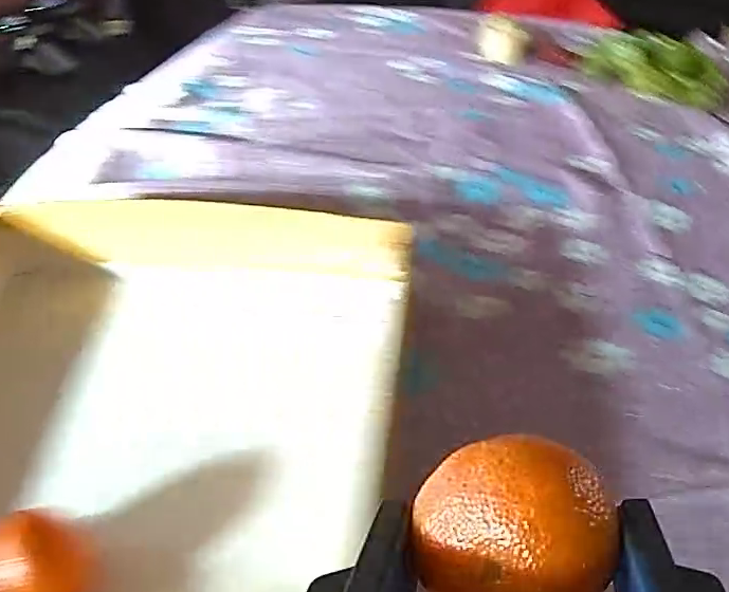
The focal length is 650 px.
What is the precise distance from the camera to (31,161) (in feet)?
3.823

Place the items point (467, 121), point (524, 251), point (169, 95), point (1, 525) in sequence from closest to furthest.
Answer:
point (1, 525) < point (524, 251) < point (467, 121) < point (169, 95)

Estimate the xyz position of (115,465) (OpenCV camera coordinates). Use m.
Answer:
(-0.101, 0.064, 0.240)

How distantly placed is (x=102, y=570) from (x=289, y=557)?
0.070 meters

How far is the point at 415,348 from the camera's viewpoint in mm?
289

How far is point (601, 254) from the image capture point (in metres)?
0.336

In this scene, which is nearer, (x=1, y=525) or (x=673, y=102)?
(x=1, y=525)

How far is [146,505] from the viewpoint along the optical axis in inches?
8.90

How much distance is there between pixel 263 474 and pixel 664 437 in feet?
0.534

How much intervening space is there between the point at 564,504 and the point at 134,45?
1529mm

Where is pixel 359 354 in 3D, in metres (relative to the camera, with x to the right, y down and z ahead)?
(-0.002, 0.025, 0.282)

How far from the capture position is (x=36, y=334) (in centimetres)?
29.4

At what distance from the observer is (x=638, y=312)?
0.302 metres

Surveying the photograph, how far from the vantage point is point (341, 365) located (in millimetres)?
278

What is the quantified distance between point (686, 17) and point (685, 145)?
111.2 cm

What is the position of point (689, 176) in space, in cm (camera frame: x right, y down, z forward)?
(22.2, -8.8, 40.8)

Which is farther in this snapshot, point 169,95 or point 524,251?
point 169,95

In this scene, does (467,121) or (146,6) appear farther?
(146,6)

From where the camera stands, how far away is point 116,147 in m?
0.430

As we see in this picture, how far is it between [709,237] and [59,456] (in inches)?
14.31

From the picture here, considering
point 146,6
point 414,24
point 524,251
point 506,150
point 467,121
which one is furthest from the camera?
point 146,6

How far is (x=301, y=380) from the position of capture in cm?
27.3

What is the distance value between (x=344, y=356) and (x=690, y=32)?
1.418 meters
